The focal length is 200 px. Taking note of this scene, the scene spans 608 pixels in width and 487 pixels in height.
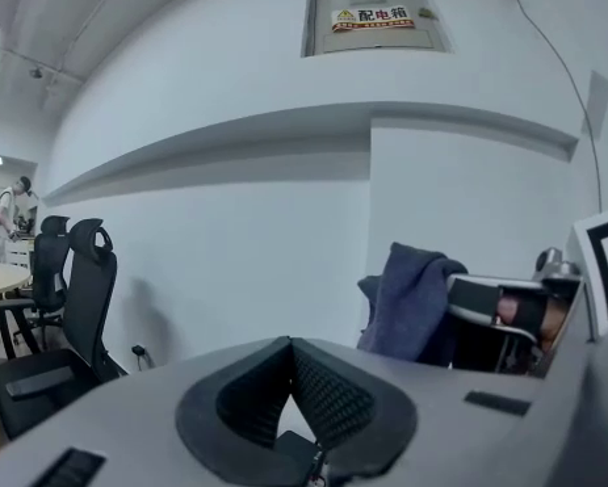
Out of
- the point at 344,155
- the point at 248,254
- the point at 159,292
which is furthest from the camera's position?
the point at 159,292

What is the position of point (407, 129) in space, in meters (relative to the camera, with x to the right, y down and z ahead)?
(0.271, -0.292, 0.441)

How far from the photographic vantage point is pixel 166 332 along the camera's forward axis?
820 mm

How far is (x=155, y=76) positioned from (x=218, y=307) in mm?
1202

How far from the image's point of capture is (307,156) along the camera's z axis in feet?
2.059

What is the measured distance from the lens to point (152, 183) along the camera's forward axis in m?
0.846

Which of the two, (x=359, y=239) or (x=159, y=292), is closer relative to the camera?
(x=359, y=239)

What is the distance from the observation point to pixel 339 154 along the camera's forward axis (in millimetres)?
600

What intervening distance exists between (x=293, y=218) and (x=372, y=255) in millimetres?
285

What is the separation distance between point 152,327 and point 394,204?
1226mm

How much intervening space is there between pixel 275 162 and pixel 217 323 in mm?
666

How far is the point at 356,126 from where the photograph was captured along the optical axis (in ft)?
1.746

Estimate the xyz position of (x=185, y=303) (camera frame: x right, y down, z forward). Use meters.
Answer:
(-0.521, 0.273, 0.776)

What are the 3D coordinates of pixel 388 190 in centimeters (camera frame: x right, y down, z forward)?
(20.6, -12.8, 46.0)

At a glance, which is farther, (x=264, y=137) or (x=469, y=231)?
(x=264, y=137)

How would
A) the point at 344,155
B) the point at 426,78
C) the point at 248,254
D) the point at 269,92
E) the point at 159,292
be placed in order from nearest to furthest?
1. the point at 426,78
2. the point at 269,92
3. the point at 344,155
4. the point at 248,254
5. the point at 159,292

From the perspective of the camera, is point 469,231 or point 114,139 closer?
point 469,231

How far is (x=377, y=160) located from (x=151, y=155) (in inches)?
38.91

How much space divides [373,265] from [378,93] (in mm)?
431

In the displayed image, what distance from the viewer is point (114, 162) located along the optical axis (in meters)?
0.775

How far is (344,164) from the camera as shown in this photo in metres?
0.596

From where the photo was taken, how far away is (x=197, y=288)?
75.5 cm

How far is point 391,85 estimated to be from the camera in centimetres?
40.2
